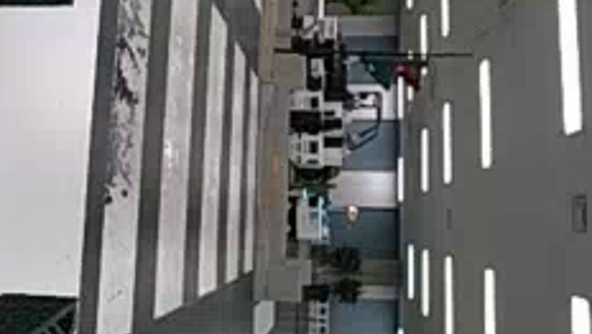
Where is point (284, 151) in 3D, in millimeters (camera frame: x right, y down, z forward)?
(-173, -225, 7920)

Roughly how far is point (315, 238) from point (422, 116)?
3.53 meters

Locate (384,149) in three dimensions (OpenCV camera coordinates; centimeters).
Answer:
(220.4, -46.4, 1408.8)

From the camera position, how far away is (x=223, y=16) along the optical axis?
459.8 cm

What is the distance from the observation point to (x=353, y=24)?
12.23 metres

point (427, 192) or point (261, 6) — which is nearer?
point (261, 6)

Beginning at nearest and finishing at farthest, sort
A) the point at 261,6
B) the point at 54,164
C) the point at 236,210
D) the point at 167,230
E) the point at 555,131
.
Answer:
1. the point at 54,164
2. the point at 167,230
3. the point at 555,131
4. the point at 236,210
5. the point at 261,6

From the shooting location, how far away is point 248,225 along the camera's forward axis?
19.911ft

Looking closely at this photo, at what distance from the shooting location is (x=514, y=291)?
17.866 feet

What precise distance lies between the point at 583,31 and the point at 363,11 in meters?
8.66

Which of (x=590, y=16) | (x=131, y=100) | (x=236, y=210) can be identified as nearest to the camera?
(x=131, y=100)

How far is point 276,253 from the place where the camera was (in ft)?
24.67

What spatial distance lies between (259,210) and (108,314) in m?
4.27

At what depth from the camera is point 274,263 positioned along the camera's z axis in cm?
727.1

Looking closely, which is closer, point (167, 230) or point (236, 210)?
point (167, 230)

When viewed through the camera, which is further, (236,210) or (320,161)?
(320,161)

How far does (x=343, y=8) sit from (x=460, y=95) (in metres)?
5.25

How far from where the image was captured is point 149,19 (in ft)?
9.49

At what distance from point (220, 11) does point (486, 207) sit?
3851mm

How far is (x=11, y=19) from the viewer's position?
46.1cm

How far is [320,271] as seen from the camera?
1435.9 cm

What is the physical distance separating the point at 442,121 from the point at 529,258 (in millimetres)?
4487

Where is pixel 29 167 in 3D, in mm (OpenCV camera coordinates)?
(-241, 0, 491)
